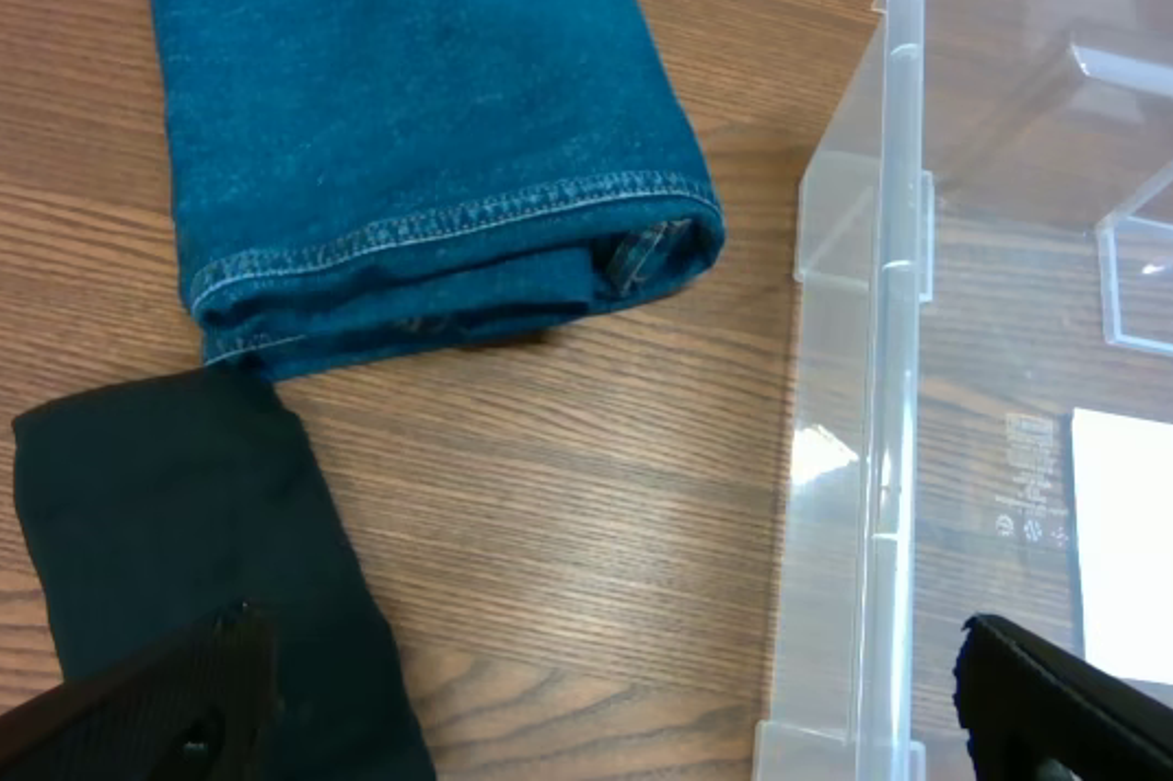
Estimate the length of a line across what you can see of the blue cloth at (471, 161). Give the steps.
True size ≈ 20.2 cm
Edges: (173, 190), (693, 140)
Size in pixels = √((693 - 173)² + (190 - 140)²) = 522 px
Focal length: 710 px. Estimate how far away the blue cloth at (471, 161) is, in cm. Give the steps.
Depth = focal length · true size / size in pixels = 710 · 20.2 / 522 = 27.5 cm
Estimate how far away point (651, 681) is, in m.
0.292
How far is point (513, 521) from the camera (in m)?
0.302
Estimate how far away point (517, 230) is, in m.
0.264
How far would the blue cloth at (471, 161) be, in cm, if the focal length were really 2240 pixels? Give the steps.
Depth = focal length · true size / size in pixels = 2240 · 20.2 / 522 = 86.7 cm
